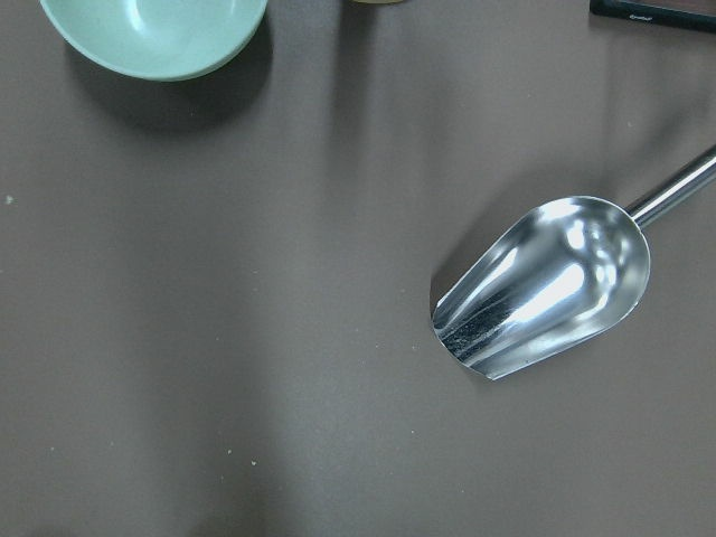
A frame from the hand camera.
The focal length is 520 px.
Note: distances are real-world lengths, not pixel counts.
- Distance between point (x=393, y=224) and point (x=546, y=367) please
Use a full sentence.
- The actual distance between point (x=393, y=224) and point (x=546, y=367) is close to 15.9 centimetres.
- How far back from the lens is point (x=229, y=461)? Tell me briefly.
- Point (x=229, y=461) appears at a camera distance of 37.7 centimetres.
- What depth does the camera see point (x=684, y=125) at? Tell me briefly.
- The camera depth at point (x=684, y=125) is 38.1 centimetres.
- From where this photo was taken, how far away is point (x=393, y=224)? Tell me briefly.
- Point (x=393, y=224) is at a depth of 37.2 centimetres.
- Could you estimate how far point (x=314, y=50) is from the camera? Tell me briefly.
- The z-distance from the camera to point (x=314, y=50) is 35.7 centimetres.
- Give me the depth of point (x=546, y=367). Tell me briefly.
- Point (x=546, y=367) sits 38.9 centimetres from the camera.
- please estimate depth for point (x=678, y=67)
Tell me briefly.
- The z-distance from the camera to point (x=678, y=67) is 37.7 centimetres.
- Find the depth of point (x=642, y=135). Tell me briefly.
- Measured from the camera, point (x=642, y=135) is 37.9 centimetres away.
